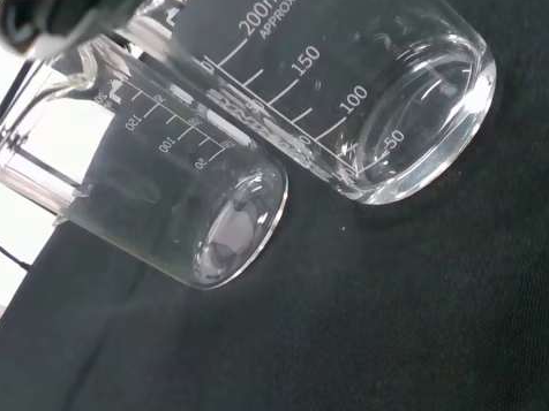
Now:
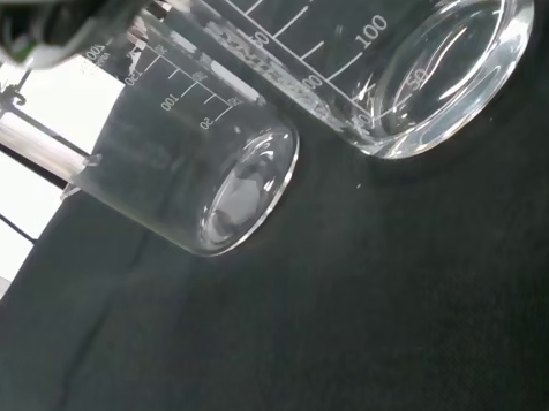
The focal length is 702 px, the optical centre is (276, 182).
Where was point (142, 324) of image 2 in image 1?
[141, 352]
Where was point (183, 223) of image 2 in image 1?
[178, 257]
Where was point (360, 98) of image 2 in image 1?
[344, 153]
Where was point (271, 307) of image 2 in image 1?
[265, 339]
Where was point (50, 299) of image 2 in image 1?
[47, 326]
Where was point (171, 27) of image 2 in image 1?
[171, 80]
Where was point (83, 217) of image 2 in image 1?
[78, 244]
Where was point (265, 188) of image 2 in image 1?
[259, 221]
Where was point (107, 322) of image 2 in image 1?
[107, 350]
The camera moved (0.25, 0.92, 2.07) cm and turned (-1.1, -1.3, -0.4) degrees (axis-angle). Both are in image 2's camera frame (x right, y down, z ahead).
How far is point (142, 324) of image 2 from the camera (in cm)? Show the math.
Same point in image 1: (141, 352)
Lens distortion: small
Corrected for the turn = (141, 352) rotated by (1.1, 1.3, 0.4) degrees = (157, 336)
Disparity in x = 157 - 142 = 15 px
Pixels from centre = 157 - 276 = -119 px
Depth = (focal length * move right - pixels from centre * move ahead) / disparity = (702 * 0.25 - (-119) * 2.07) / 15 = (175.5 - (-246.33)) / 15 = 421.83 / 15 = 28.1 cm
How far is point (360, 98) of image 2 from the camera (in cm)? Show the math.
Same point in image 1: (344, 153)
Lens distortion: small
Corrected for the turn = (344, 153) rotated by (1.1, 1.3, 0.4) degrees = (360, 140)
Disparity in y = 140 - 98 = 42 px
Pixels from centre = 140 - 182 = -42 px
Depth = (focal length * move down - pixels from centre * move ahead) / disparity = (702 * 0.92 - (-42) * 2.07) / 42 = (645.84 - (-86.94)) / 42 = 732.78 / 42 = 17.4 cm
